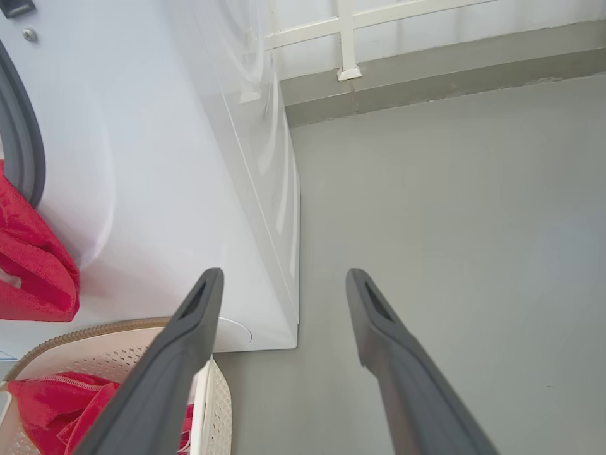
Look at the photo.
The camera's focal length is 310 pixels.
Question: What is the direct line distance between the surface at (577, 429) and the surface at (514, 340), in meters? Format: JSON
Answer: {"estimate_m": 0.108}

Question: The surface at (27, 189) or the surface at (571, 263): which one is farther away from the camera? Format: JSON
Answer: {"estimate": "surface at (571, 263)"}

Question: How far from the camera would you say the surface at (514, 340) is, in meters? Format: JSON
Answer: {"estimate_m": 0.423}

Question: What is the distance between the camera and the surface at (517, 388), in meters? Format: JSON
Answer: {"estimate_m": 0.383}

